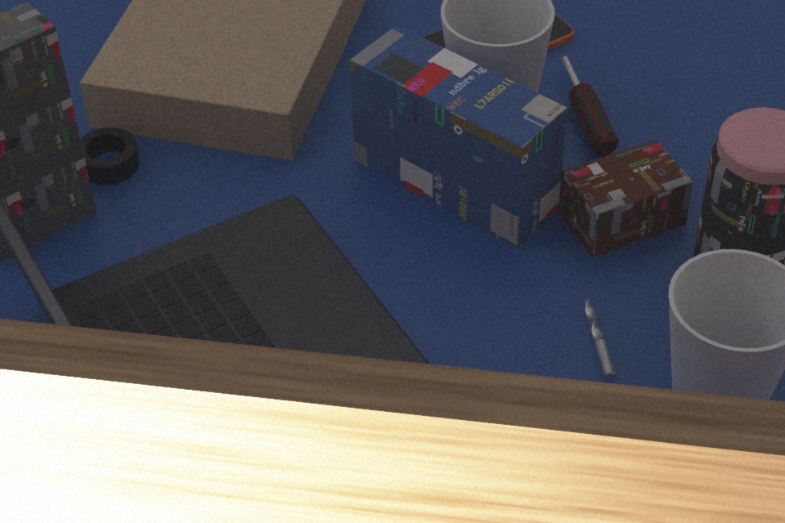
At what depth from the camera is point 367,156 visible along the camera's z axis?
48.04 inches

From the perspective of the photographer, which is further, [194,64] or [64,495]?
[194,64]

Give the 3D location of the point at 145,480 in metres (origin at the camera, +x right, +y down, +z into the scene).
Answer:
(-0.080, 0.071, 0.489)

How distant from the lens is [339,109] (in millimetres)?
1282

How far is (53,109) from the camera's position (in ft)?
3.64

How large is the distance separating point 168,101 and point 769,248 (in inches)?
19.32

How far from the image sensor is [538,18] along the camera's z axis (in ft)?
3.99

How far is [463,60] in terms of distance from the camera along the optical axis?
115.7 centimetres

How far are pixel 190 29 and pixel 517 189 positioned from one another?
34.3 cm

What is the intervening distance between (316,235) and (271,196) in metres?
0.07

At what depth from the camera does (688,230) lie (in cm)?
117.1

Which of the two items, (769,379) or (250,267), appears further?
(250,267)

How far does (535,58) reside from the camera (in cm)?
118.3

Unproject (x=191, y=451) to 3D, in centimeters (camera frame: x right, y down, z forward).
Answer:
(-6.3, 6.0, 47.3)

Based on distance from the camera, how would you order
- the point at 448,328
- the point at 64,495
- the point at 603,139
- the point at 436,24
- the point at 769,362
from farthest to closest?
the point at 436,24, the point at 603,139, the point at 448,328, the point at 769,362, the point at 64,495

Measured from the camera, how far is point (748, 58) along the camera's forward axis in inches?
51.94

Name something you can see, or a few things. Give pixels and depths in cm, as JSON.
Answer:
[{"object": "screwdriver", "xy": [590, 114], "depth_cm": 123.7}]

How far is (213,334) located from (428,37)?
1.276 feet
